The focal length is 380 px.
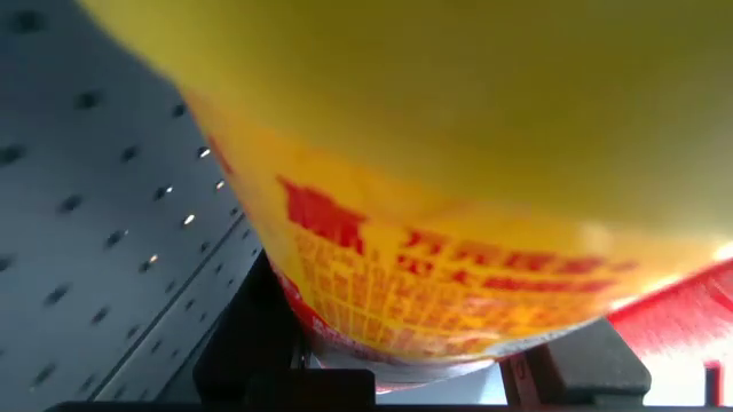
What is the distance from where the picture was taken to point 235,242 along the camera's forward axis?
0.22 meters

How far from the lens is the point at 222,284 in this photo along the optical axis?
226 millimetres

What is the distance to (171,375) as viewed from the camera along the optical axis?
213 millimetres

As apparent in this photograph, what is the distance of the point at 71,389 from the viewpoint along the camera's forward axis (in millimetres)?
153
